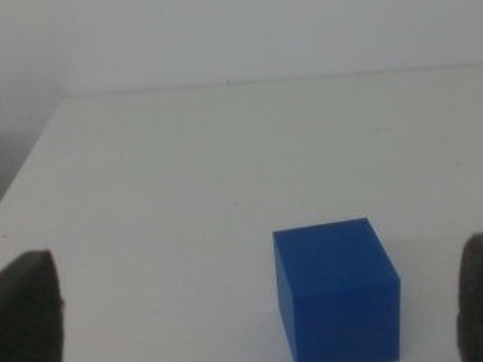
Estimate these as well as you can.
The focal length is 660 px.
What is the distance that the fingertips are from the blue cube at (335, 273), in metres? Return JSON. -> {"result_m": 0.19}
